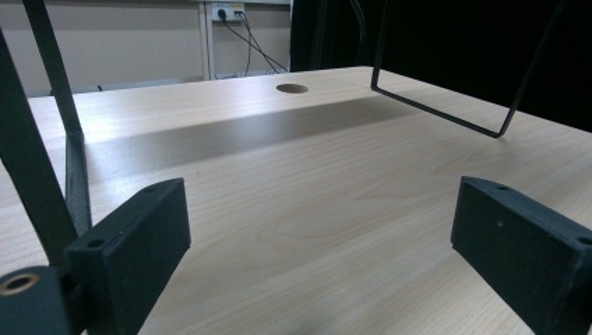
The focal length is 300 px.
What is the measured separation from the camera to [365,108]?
385mm

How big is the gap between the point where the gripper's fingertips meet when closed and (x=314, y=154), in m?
0.15

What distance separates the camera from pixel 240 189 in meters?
0.21

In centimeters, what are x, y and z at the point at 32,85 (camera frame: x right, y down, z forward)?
(-94.8, -29.5, 108.2)

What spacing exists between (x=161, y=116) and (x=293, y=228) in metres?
0.21

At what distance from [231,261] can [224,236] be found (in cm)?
2.0

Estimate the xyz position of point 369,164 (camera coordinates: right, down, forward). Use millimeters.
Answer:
(62, -3, 257)

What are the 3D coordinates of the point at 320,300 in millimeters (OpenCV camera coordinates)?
(11, 62, 140)

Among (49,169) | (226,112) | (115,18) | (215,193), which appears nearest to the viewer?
(49,169)

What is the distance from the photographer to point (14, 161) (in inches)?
3.78

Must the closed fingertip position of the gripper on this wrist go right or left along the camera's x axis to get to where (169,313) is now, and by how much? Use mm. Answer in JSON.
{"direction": "left", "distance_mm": 64}

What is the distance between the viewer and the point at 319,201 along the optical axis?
207mm

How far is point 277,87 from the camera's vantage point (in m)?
0.43

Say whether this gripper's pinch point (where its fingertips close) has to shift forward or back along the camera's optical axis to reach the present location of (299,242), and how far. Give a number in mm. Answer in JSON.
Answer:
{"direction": "forward", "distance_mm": 59}

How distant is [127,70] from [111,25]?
172 mm

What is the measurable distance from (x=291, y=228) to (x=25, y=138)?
0.13 meters

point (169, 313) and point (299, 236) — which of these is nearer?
point (169, 313)

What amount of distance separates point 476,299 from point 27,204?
192 mm

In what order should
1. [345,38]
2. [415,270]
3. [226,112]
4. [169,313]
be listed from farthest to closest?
1. [345,38]
2. [226,112]
3. [415,270]
4. [169,313]

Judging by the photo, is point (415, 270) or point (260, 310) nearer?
point (260, 310)

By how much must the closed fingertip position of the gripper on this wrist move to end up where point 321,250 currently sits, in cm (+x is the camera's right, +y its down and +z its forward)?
(0.5, 3.8, 5.4)

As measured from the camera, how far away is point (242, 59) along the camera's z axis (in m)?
1.55

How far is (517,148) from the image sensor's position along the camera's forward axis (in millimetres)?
310

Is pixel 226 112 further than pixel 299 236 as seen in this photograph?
Yes

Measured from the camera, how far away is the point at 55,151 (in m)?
0.23

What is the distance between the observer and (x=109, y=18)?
3.741 feet

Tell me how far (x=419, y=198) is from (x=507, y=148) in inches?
6.36
